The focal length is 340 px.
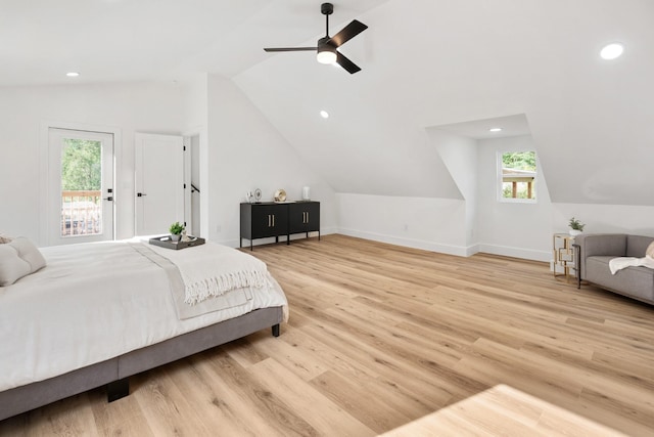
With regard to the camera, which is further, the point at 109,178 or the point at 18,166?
the point at 109,178

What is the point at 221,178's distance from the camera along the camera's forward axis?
5.89 m

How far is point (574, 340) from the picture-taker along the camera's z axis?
8.80 ft

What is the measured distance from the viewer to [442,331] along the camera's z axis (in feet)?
9.38

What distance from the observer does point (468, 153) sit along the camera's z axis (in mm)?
5809

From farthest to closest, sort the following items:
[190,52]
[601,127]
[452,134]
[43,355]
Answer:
[452,134] → [190,52] → [601,127] → [43,355]

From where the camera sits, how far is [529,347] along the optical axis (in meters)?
2.56

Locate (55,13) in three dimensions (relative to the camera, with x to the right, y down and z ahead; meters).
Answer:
(-1.81, -1.36, 2.30)

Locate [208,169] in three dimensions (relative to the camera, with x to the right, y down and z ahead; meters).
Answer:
(-1.96, -0.81, 5.71)

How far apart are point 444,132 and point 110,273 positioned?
180 inches

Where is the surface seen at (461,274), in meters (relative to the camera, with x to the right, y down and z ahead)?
(1.80, 0.75, 4.60)

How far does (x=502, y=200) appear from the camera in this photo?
5879mm

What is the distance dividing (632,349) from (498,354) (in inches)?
40.1

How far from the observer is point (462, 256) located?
227 inches

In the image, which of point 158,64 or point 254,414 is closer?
point 254,414

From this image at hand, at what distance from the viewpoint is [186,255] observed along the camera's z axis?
97.9 inches

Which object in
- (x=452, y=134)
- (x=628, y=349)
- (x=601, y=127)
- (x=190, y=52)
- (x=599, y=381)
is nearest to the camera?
(x=599, y=381)

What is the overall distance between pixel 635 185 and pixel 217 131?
5.75 m

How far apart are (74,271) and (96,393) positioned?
71 cm

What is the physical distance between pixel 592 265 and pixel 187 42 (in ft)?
16.4

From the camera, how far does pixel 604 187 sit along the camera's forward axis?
4133mm

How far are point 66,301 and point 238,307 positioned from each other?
99cm
